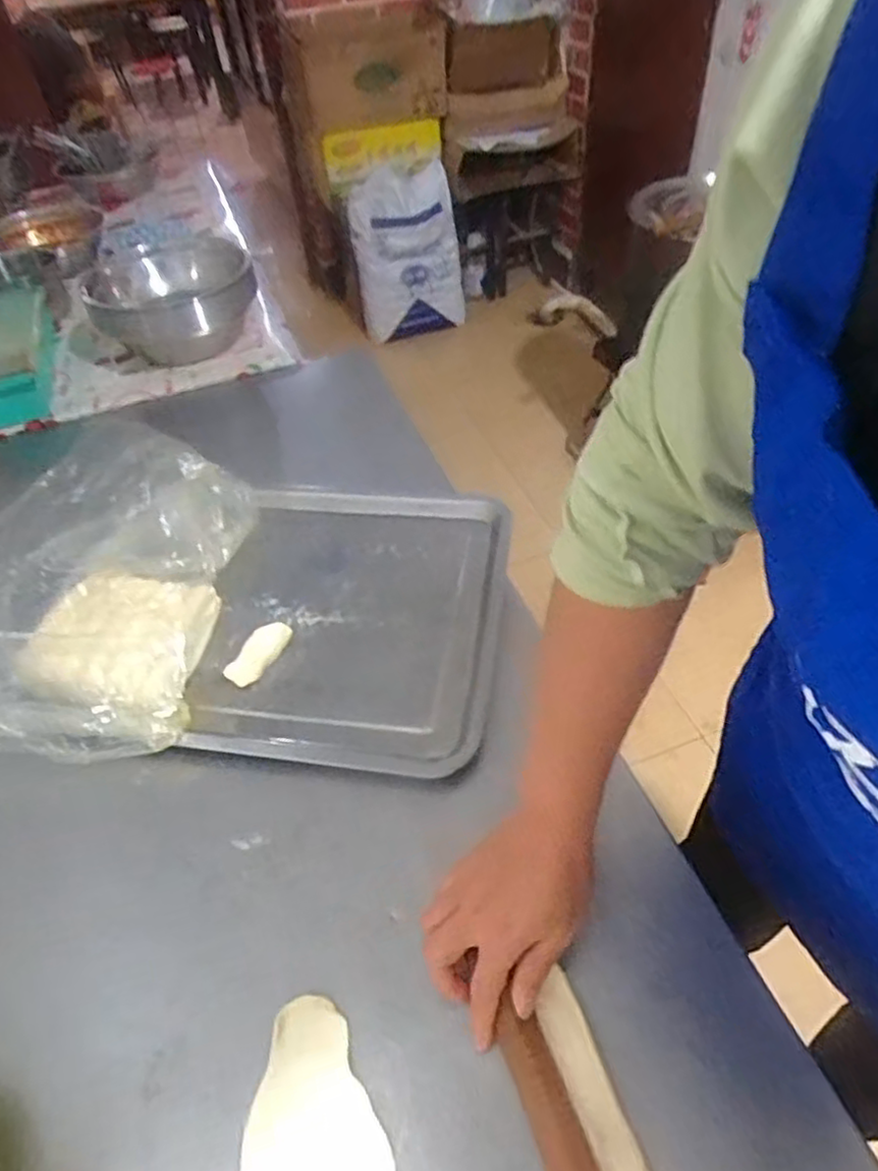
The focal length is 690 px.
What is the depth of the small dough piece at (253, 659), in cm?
65.3
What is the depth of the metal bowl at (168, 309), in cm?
106.1
